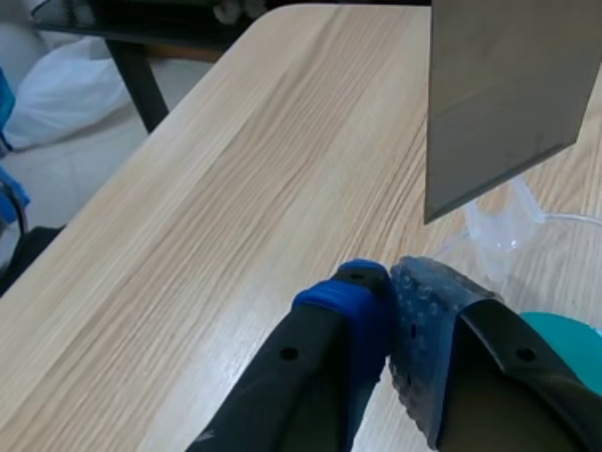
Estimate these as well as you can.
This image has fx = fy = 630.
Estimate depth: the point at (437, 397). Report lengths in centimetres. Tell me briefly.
10.5 cm, roughly.
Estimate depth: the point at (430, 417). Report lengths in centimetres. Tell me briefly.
10.8 cm, roughly.
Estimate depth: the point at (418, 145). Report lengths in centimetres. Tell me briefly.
42.2 cm, roughly.
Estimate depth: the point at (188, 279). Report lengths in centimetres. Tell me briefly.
38.0 cm, roughly.
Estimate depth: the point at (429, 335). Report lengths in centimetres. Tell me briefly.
10.5 cm, roughly.
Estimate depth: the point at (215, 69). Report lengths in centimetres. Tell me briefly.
55.9 cm, roughly.
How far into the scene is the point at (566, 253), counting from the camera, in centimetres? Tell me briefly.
Roughly 24.3 cm from the viewpoint.
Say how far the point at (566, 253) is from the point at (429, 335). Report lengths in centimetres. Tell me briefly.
My estimate is 16.1 cm.
